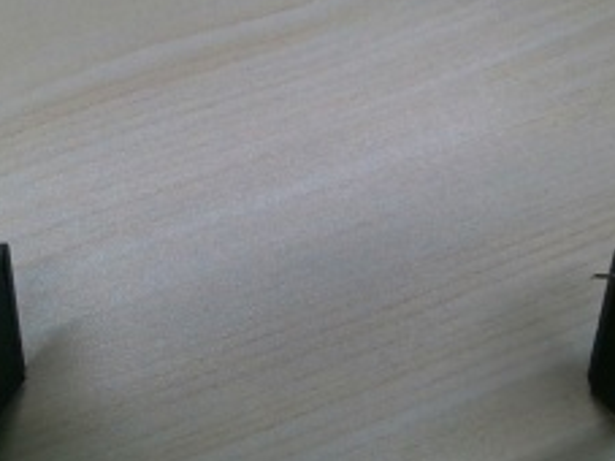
In this picture, how far from the camera is the spot at (60, 332)?
=> About 9.6 centimetres.
Find the real distance, not the image one, between the spot at (337, 416) and the spot at (507, 378).
=> About 2.9 centimetres.
Compared with the spot at (334, 418), is the spot at (237, 74) closer to the camera? True or false?
=> False.
From the camera, how far is the spot at (337, 416)?
=> The camera is 9.4 centimetres from the spot at (337, 416).
Could you check if the spot at (507, 378) is closer to the camera than 4 centimetres? True or false?
=> False.
So how far away from us is the spot at (364, 253) in this picture?
=> I'd say 10.7 centimetres.
what is distance of the spot at (383, 283) to the camera
=> About 10.4 centimetres.
